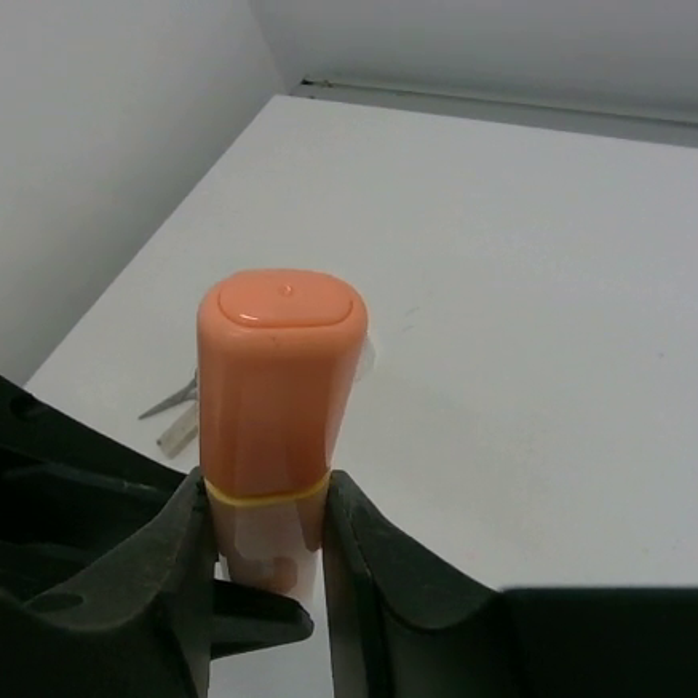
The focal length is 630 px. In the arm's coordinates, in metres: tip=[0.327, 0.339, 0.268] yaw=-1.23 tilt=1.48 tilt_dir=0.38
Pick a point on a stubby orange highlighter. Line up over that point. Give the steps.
Stubby orange highlighter: at (280, 331)
Spot straight below the gripper: (476, 690)
Offset right in the image: about 0.031 m (measured in the arm's xy plane; from this camera angle, the point appears left of the landing spot)
Offset up in the image: about -0.014 m (measured in the arm's xy plane; from this camera angle, the point appears above the landing spot)
Image right, in the arm's axes = (cos(yaw), sin(yaw)) = (cos(-1.23), sin(-1.23)) = (0.334, -0.942)
Image up, in the arm's axes = (-sin(yaw), cos(yaw)) = (0.942, 0.334)
Move = offset right * image right + offset up * image up = 0.031 * (0.334, -0.942) + (-0.014) * (0.942, 0.334) = (-0.003, -0.034) m
Target = tip + move = (0.327, 0.339) + (-0.003, -0.034) = (0.324, 0.305) m
Distance to move = sqrt((-0.003)^2 + (-0.034)^2) = 0.034 m
Lined up to begin with (within 0.02 m)? 0.034 >= 0.02, so no
